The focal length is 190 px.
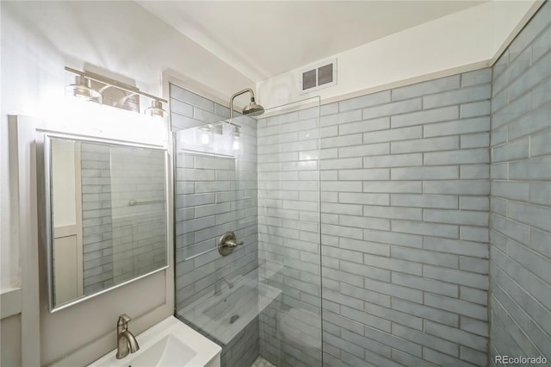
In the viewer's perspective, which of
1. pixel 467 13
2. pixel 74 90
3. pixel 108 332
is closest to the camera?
pixel 74 90

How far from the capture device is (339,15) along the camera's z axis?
3.70 feet

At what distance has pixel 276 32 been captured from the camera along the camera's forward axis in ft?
4.16

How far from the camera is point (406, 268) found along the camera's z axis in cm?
121

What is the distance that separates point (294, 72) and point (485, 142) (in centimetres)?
138

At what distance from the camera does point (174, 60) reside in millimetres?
1186

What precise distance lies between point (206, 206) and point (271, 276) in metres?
0.67

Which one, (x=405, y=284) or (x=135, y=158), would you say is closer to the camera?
(x=135, y=158)

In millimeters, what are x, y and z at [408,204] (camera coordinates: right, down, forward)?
(857, 136, 1209)

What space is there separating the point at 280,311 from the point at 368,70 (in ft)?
5.99

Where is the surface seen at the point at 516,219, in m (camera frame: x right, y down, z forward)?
(1.01, 0.15, 0.79)

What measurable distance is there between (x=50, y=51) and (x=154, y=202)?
758 millimetres

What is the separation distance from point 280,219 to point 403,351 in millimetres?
1161

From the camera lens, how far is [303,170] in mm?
1214

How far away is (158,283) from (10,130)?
0.93 m

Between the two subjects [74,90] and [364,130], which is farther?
[364,130]

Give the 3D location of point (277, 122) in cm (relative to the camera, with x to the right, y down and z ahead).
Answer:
(1, -41, 127)

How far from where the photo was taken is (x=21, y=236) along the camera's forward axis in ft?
2.23

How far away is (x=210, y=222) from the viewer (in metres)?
1.28

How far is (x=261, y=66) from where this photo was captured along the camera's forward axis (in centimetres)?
164

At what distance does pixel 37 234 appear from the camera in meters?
0.71

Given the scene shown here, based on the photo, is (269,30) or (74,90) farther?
(269,30)

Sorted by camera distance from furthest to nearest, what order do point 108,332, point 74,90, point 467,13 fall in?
point 467,13, point 108,332, point 74,90
